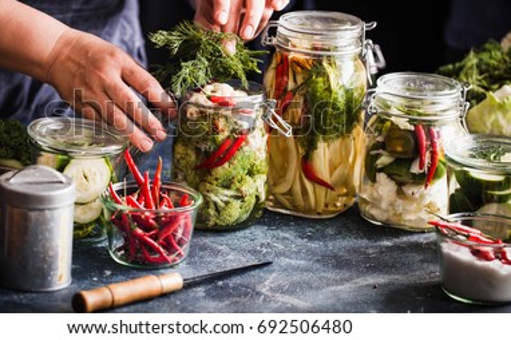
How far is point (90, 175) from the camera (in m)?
1.320
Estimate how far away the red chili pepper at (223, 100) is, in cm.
133.7
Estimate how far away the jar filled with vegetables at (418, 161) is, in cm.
138.0
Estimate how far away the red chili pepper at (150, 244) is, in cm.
127.2
